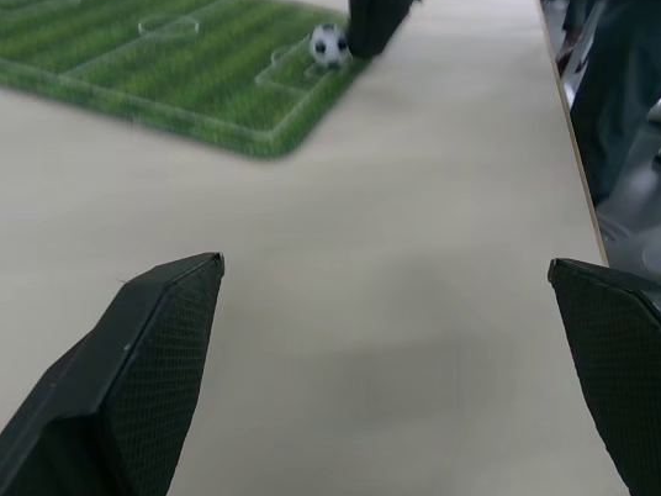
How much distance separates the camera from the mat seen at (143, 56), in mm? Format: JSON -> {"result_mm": 255}
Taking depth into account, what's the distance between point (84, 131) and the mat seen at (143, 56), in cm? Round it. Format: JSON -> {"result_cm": 8}
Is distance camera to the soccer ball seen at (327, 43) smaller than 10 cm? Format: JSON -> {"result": false}
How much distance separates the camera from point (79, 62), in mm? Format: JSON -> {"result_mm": 243}
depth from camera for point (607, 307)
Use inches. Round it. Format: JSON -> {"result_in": 3}
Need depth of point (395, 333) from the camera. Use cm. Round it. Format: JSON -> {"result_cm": 13}
